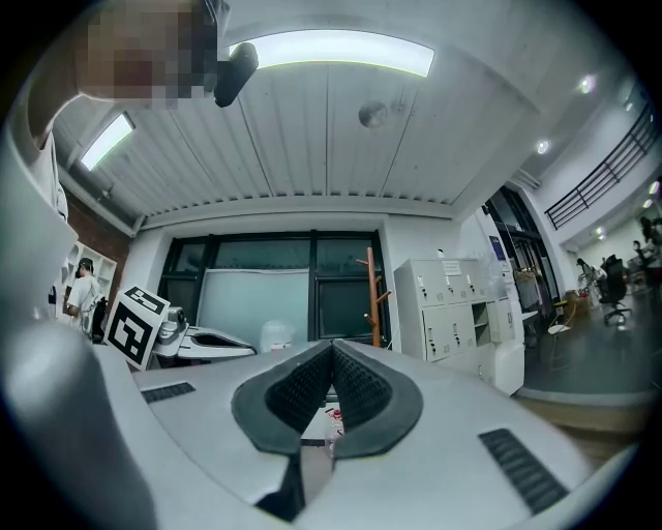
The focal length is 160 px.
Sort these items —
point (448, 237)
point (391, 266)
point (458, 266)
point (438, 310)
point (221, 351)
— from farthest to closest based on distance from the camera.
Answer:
point (448, 237) > point (391, 266) > point (458, 266) > point (438, 310) > point (221, 351)

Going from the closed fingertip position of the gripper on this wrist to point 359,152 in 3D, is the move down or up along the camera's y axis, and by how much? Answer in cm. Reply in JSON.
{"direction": "up", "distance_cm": 120.2}

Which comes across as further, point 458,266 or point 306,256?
point 306,256

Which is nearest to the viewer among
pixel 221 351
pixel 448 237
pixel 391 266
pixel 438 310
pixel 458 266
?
pixel 221 351

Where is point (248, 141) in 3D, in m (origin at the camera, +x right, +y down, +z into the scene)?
(-0.833, -1.202, 1.195)

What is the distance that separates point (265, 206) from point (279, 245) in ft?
1.972

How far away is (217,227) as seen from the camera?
2004mm

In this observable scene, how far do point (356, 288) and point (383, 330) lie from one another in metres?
0.640

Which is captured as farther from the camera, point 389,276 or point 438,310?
point 389,276

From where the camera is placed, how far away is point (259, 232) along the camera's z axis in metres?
2.216

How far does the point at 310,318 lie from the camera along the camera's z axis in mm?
1745

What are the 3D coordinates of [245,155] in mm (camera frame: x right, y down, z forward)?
(-932, -1143, 1339)

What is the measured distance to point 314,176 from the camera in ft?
5.582

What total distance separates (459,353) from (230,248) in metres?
3.145

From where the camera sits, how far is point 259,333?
170.9 cm

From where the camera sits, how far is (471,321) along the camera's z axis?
1.112m

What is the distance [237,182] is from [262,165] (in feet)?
1.496

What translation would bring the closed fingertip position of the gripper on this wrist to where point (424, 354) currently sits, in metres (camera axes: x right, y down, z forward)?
(0.731, 0.674, 0.920)

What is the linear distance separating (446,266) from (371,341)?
115.9cm

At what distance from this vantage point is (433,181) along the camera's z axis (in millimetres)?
1699

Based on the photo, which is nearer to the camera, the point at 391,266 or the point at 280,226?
the point at 391,266

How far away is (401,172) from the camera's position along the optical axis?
5.325ft

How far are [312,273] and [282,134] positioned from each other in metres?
1.573

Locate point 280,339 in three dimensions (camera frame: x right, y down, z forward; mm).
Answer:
(-431, 628, 1174)

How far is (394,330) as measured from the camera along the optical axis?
160.2 cm

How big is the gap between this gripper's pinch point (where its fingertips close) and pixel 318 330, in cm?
186.0

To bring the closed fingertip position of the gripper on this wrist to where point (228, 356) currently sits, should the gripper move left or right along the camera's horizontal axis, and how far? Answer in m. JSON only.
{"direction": "left", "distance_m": 0.127}
